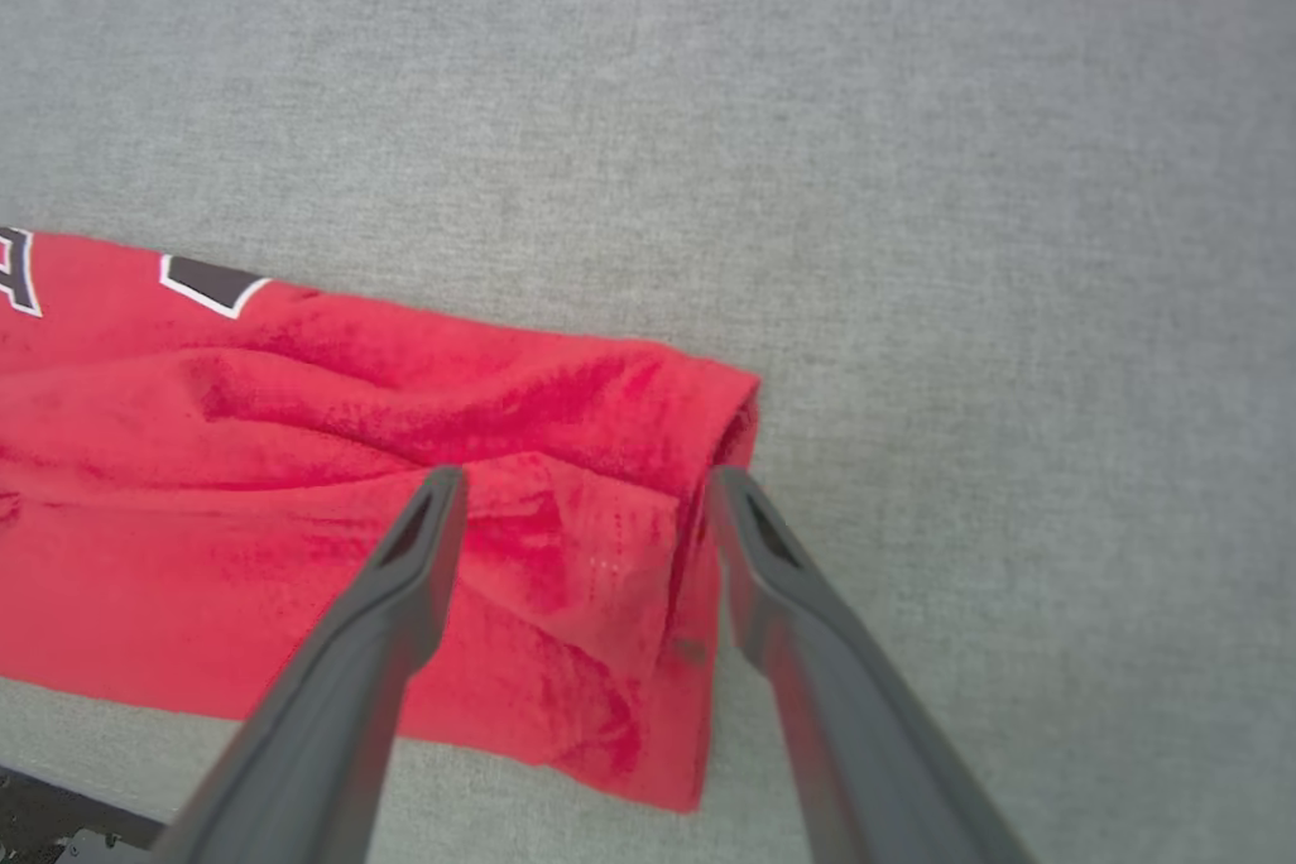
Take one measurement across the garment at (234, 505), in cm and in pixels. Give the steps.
Physical size ≈ 13.1 cm
Edge pixels: (196, 711), (276, 280)
Size in the image = sqrt((276 - 196)^2 + (711 - 280)^2) = 438 px
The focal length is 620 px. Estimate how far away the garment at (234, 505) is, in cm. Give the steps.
Distance from the camera = focal length * physical size / size in the image = 620 * 13.1 / 438 = 18.5 cm
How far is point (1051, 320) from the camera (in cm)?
15.5
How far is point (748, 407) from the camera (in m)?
0.158
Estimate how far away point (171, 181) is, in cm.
20.5
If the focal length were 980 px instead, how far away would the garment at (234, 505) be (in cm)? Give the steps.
Distance from the camera = focal length * physical size / size in the image = 980 * 13.1 / 438 = 29.3 cm
